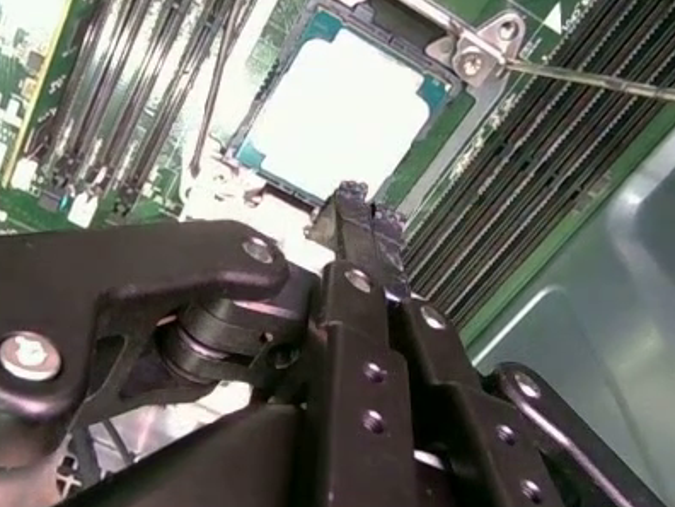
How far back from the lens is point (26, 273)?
8.0 centimeters

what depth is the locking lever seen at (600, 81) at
20.0 centimeters

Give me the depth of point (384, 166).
21.2 centimeters

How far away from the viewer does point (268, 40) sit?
19.7 centimeters

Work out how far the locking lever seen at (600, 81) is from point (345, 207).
9.4 centimeters

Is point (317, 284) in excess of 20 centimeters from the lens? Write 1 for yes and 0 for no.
0

